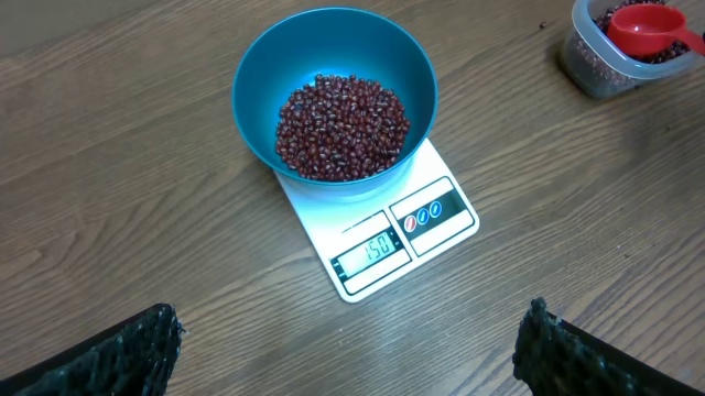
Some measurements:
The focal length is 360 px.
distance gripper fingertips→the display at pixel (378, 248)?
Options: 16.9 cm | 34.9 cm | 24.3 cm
24.3 cm

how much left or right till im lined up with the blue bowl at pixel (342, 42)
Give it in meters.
left: 0.012 m

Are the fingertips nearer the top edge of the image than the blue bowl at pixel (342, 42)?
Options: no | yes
no

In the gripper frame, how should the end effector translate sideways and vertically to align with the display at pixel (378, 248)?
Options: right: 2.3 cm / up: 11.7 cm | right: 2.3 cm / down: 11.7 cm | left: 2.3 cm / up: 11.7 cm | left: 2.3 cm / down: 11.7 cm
right: 2.3 cm / down: 11.7 cm

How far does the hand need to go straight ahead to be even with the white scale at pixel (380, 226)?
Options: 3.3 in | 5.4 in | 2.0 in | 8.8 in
8.8 in

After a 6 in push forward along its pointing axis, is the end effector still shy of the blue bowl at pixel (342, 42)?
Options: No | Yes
Yes

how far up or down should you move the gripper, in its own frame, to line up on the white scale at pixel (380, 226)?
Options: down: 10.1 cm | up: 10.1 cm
down: 10.1 cm

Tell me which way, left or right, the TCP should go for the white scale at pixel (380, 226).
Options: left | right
right

